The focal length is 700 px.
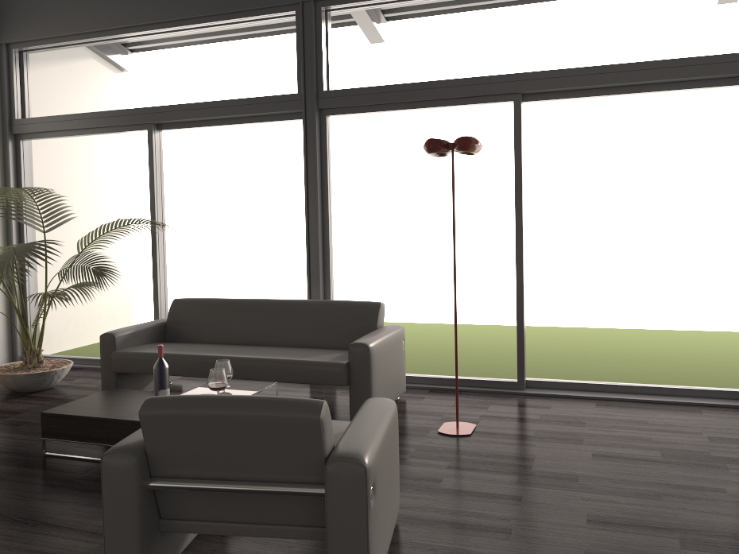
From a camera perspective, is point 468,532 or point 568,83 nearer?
point 468,532

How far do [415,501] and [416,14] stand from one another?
5420mm

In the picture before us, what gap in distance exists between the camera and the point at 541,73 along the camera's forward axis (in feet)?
16.5

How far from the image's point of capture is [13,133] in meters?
6.63

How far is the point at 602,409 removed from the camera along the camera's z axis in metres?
4.81

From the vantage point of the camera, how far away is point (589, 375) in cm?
584

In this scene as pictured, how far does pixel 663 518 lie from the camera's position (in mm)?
3084

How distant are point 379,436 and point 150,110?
4.53 m

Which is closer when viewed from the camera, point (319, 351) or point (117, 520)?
point (117, 520)

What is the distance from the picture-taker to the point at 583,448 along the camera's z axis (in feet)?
13.2

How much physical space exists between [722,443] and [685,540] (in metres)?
1.41

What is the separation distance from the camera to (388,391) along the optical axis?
482cm

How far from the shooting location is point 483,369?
6159mm

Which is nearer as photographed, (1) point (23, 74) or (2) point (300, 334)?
(2) point (300, 334)

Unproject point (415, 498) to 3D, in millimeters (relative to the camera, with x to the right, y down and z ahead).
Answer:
(213, 1037, 3344)

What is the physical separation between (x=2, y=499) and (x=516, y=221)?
370 cm

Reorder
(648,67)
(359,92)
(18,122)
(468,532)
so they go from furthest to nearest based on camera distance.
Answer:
(18,122) → (359,92) → (648,67) → (468,532)

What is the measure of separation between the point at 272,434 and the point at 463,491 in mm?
1412

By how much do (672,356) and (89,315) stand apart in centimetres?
606

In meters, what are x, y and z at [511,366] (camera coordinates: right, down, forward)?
(1.24, 0.79, 6.23)

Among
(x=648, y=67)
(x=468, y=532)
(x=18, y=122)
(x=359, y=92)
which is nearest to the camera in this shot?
(x=468, y=532)

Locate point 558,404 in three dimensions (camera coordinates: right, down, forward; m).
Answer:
(1.31, 0.89, 4.95)

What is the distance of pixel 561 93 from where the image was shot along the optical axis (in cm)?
512
